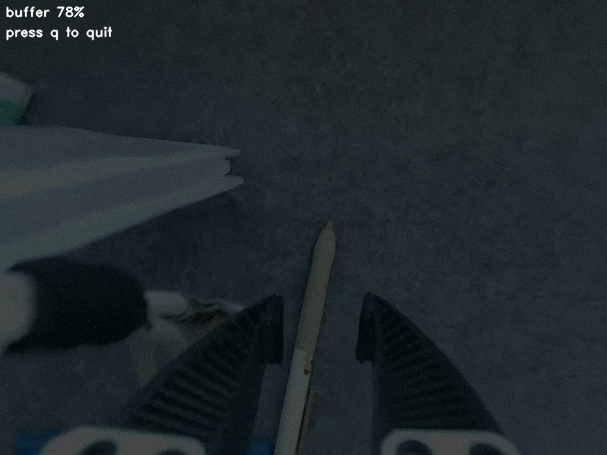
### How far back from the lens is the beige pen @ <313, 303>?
0.221 m

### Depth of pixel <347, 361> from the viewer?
0.223 m

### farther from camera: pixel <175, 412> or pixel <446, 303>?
Pixel <446, 303>

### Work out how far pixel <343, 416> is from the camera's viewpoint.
0.219 m

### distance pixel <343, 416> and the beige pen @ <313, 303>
0.059 m

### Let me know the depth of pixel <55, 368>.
0.241 m

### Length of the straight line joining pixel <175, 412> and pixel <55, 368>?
0.203 m

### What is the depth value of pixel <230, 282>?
0.234 m

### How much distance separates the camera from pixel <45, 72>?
0.269 m

